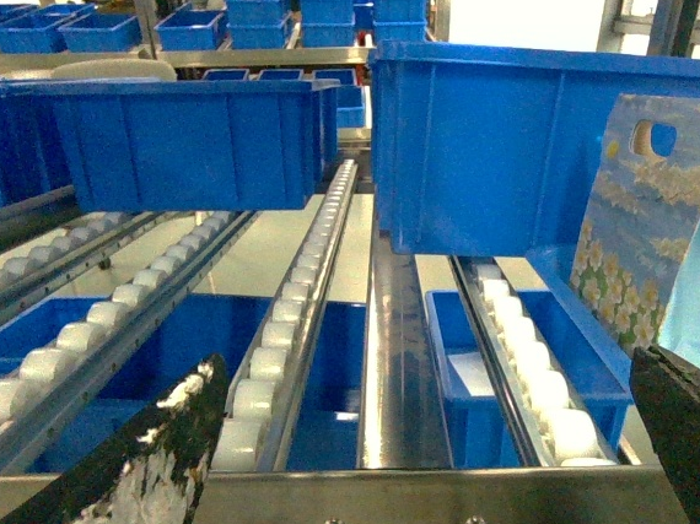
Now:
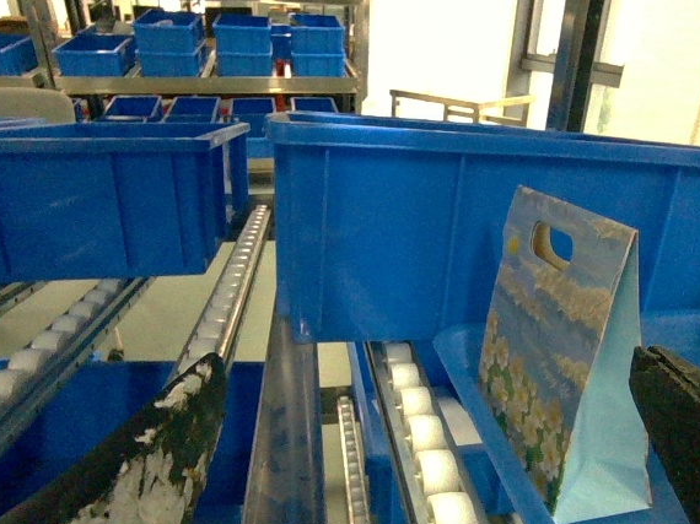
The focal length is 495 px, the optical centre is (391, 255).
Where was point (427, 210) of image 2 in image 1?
[525, 128]
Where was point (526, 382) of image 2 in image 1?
[620, 274]
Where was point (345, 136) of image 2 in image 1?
[451, 53]
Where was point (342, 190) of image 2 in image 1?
[445, 107]
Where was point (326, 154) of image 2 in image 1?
[432, 70]
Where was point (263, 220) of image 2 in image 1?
[351, 172]
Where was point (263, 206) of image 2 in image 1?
[350, 161]
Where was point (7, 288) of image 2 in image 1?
[136, 218]
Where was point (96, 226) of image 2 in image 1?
[211, 162]
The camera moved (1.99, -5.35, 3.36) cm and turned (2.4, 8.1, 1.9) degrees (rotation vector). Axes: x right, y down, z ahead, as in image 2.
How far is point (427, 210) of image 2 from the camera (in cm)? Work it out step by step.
Match in image 1: (525, 128)
Lens distortion: small
Without the rotation = (525, 128) rotated by (-2.4, -8.1, -1.9) degrees = (448, 150)
Parallax in y = 150 - 210 = -60 px
Pixels from centre = 150 - 255 = -105 px
Depth = (focal length * move down - pixels from centre * move ahead) / parallax = (495 * (-5.35) - (-105) * 3.36) / (-60) = (-2648.25 - (-352.8)) / (-60) = -2295.45 / (-60) = 38.3 cm
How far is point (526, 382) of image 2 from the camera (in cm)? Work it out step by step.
Match in image 1: (620, 274)
Lens distortion: small
Without the rotation = (620, 274) rotated by (-2.4, -8.1, -1.9) degrees = (541, 287)
Parallax in y = 287 - 382 = -95 px
Pixels from centre = 287 - 255 = 32 px
Depth = (focal length * move down - pixels from centre * move ahead) / parallax = (495 * (-5.35) - 32 * 3.36) / (-95) = (-2648.25 - 107.52) / (-95) = -2755.77 / (-95) = 29.0 cm
